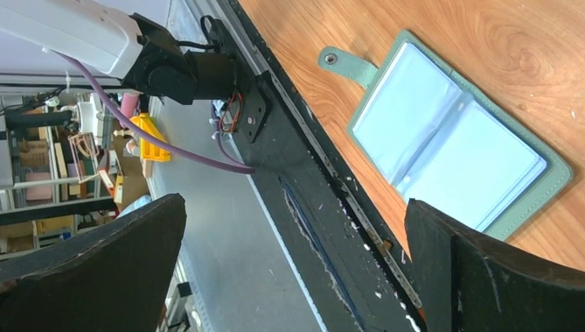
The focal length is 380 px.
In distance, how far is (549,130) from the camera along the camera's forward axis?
0.209 metres

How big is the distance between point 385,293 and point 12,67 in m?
0.750

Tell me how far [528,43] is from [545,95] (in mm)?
33

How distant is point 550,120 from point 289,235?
303 mm

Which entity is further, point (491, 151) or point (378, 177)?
point (378, 177)

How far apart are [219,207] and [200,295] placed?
0.763 feet

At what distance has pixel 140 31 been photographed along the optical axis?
419mm

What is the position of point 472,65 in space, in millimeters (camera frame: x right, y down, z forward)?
(121, -67, 244)

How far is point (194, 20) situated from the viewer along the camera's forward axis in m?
0.627

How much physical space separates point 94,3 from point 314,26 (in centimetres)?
23.2

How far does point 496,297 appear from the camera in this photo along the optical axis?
7.4cm

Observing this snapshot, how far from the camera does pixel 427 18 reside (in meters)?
0.269

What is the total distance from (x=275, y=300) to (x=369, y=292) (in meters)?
0.182

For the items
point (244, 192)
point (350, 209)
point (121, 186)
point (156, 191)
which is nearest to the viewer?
point (350, 209)

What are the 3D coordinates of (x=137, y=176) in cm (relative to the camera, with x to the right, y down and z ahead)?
(-133.1, 8.9, 329.2)

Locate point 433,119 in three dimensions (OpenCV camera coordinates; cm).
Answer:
(10.0, -3.3, 26.2)

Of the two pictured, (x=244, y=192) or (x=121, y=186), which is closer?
(x=244, y=192)

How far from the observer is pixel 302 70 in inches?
15.87

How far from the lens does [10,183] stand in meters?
0.803

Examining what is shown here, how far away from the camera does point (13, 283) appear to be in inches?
2.68

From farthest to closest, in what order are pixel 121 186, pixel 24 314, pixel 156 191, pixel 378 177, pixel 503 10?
pixel 121 186 > pixel 156 191 > pixel 378 177 > pixel 503 10 > pixel 24 314

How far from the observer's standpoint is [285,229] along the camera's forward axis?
17.85 inches

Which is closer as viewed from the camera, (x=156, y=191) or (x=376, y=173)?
(x=376, y=173)
